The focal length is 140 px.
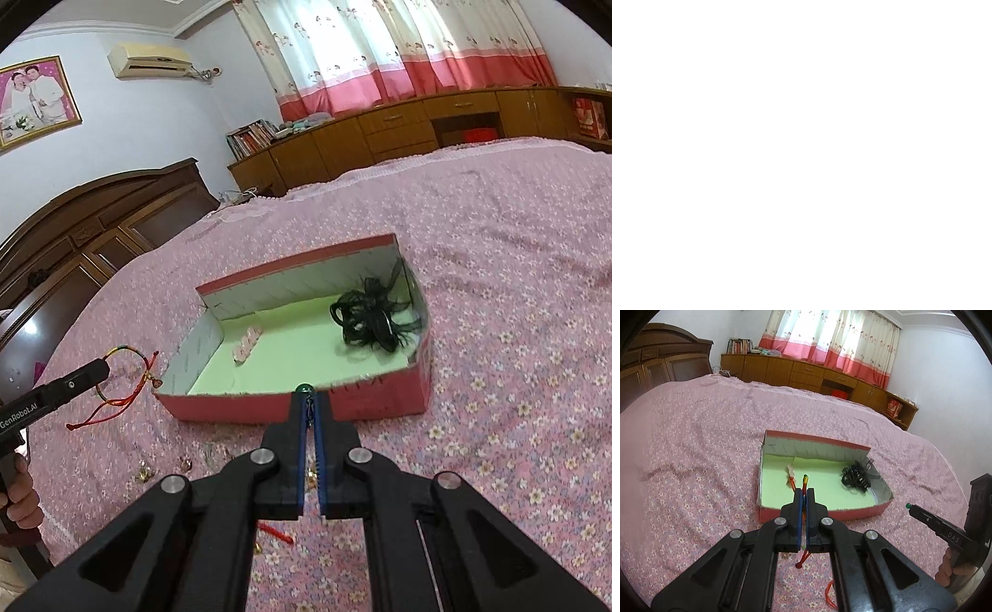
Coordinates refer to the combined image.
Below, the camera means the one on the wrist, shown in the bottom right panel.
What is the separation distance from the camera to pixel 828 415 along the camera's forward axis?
22.99 inches

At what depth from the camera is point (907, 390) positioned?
1.706m

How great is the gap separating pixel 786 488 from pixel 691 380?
890 millimetres

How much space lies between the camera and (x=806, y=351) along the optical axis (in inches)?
73.48

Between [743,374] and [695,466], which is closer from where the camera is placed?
[695,466]

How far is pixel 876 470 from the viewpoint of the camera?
330 millimetres

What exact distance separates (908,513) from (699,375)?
169.9 centimetres

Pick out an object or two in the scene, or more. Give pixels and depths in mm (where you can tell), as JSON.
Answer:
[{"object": "green bead", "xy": [908, 505], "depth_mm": 171}, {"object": "black hair accessory", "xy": [856, 476], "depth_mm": 313}, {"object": "braided cord bracelet", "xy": [805, 481]}, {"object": "pink bedspread", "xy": [689, 449], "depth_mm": 270}, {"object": "small pale trinket", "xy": [791, 473], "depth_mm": 305}, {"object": "red box", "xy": [852, 511], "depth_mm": 217}]

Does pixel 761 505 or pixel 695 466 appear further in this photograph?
pixel 695 466

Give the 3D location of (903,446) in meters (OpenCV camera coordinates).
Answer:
(0.455, -0.055, 0.530)

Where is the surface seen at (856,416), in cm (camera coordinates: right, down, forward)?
(30.5, -24.5, 75.9)

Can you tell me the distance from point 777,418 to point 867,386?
7.018ft

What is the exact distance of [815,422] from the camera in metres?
0.521

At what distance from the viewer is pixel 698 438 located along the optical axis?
0.316 m

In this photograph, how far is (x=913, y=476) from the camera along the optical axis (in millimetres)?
415

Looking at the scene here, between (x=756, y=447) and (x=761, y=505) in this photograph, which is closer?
(x=761, y=505)

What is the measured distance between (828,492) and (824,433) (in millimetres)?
253

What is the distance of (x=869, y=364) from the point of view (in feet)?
6.722
